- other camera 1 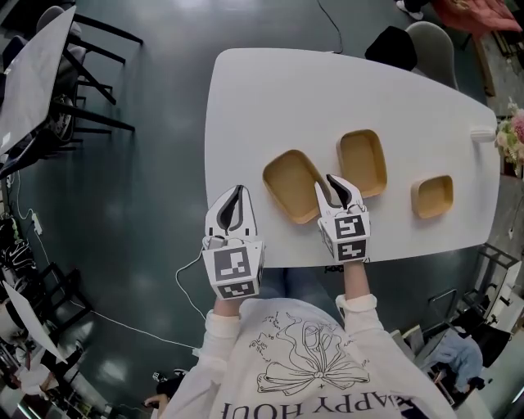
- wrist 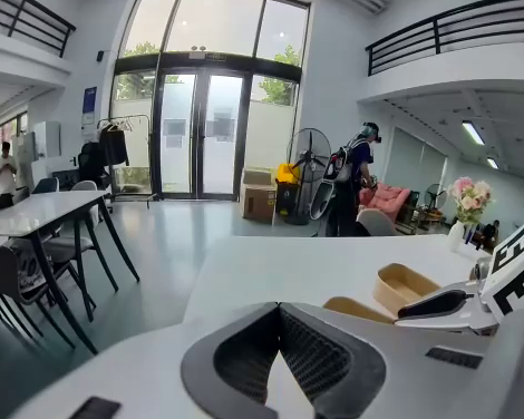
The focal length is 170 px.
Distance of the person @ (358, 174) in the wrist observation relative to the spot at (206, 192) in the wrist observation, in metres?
The distance from the spot at (206, 192) in the wrist observation to the person @ (358, 174) in the wrist observation is 2.67 metres.
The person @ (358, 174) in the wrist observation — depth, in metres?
The distance from the camera to the person @ (358, 174) in the wrist observation is 1.54 metres.
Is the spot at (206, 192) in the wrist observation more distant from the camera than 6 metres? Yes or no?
no
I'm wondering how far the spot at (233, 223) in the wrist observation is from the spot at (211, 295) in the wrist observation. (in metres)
A string stretched from the spot at (211, 295) in the wrist observation to the spot at (233, 223) in the wrist observation would measure 2.18 metres.
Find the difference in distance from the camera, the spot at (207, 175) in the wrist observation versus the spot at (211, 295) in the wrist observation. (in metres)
Taking the spot at (211, 295) in the wrist observation as the reference, the spot at (207, 175) in the wrist observation is farther away by 2.89 metres.
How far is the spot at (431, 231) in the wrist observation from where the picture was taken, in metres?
From the lens, the spot at (431, 231) in the wrist observation is about 3.36 metres away.
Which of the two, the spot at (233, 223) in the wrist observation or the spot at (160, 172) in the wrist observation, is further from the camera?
Depth comparison of the spot at (233, 223) in the wrist observation and the spot at (160, 172) in the wrist observation: the farther is the spot at (160, 172) in the wrist observation.
